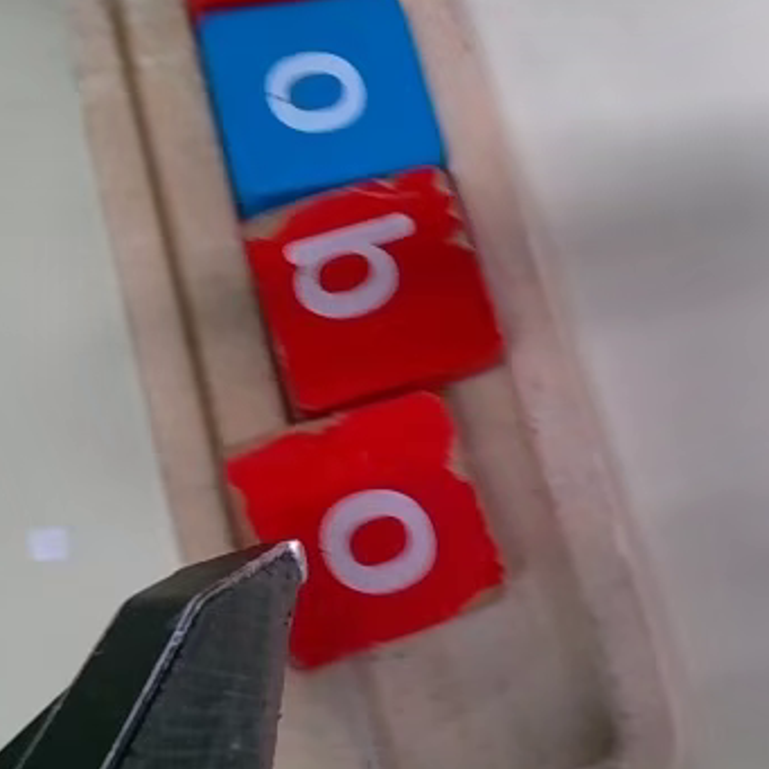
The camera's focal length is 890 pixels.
Test: the red block at (x=368, y=273) width greater than 7.6 centimeters? Reply YES or NO.
NO
Does the blue block at (x=319, y=89) stretch wider than 1 centimeter? Reply YES or NO.
YES
How far from the red block at (x=368, y=273) is the blue block at (x=319, y=89)?
3.1 centimeters
